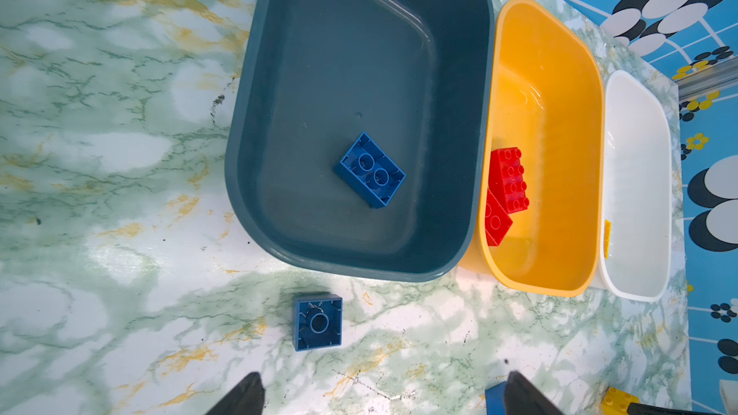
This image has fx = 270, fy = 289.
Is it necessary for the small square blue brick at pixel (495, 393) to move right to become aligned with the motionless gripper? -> no
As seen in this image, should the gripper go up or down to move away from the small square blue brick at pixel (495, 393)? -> up
